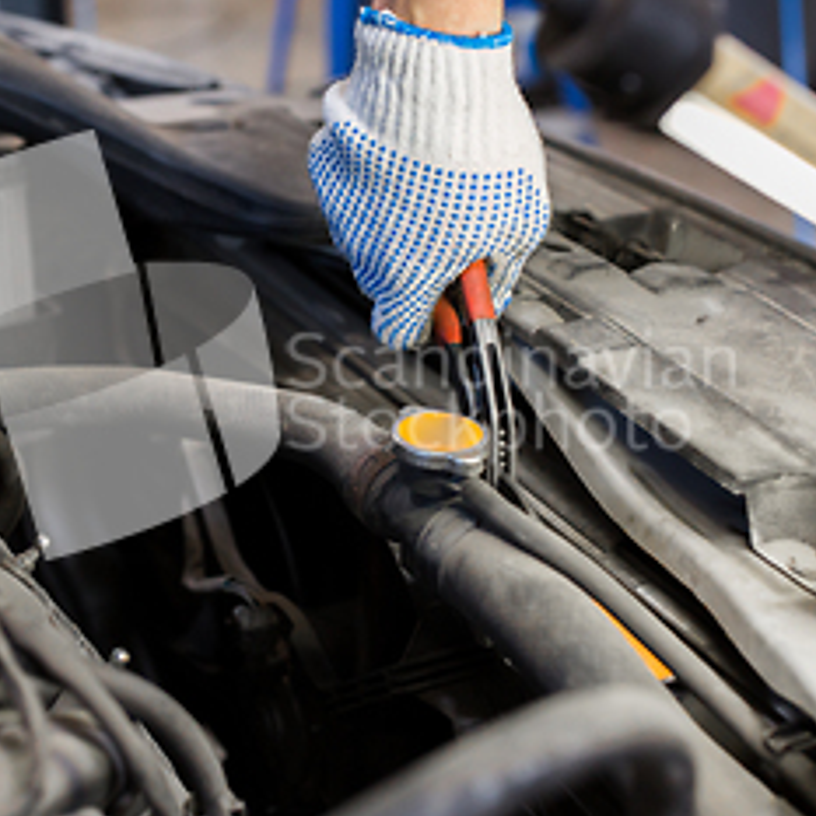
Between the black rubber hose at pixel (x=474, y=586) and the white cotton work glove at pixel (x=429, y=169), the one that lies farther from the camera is the white cotton work glove.
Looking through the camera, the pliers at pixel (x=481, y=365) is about 68.9 cm away.
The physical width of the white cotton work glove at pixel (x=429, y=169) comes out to 10.4 cm.
